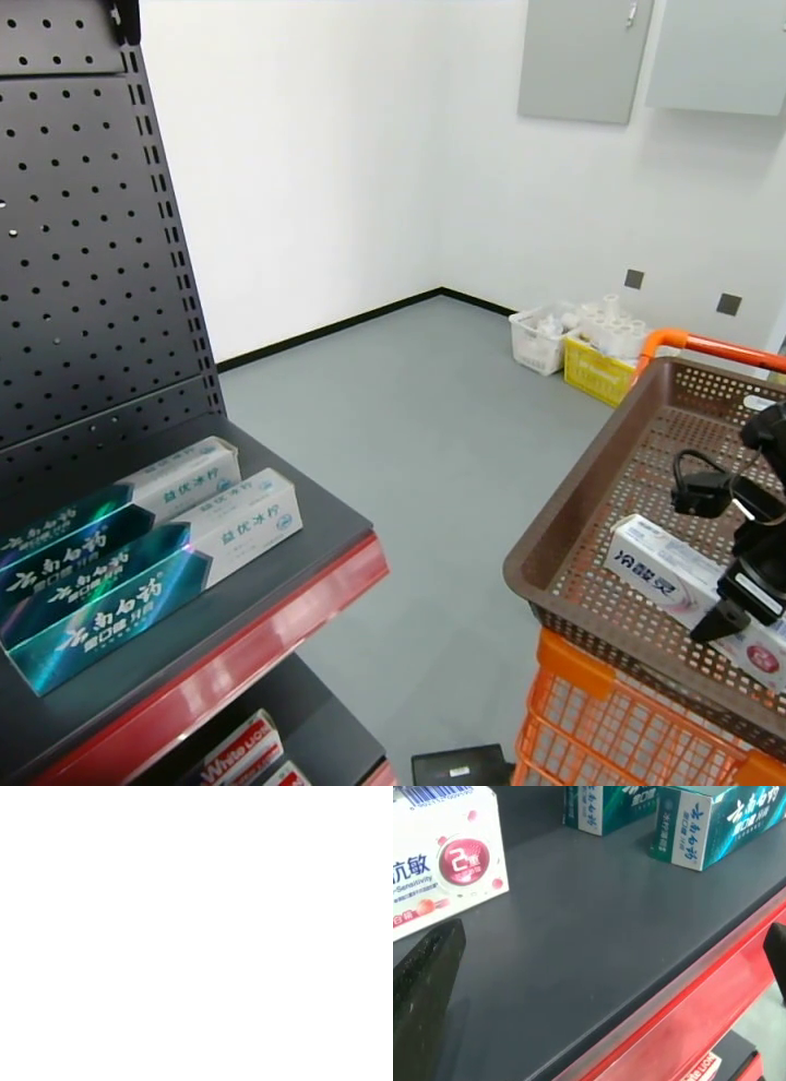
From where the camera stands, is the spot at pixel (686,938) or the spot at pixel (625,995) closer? The spot at pixel (625,995), it seems.
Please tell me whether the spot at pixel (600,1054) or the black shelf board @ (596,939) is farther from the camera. The more distant is the black shelf board @ (596,939).
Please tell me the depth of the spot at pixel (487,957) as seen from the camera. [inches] It's roughly 8.6 in from the lens.
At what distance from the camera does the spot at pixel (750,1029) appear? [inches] Close to 49.3 in.
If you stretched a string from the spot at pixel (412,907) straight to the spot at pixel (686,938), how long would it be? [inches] Roughly 6.5 in in a straight line.
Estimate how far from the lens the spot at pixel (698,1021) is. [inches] About 9.0 in.
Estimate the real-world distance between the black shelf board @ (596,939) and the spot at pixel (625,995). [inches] My estimate is 1.7 in.
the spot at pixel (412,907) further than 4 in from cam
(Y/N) Y.
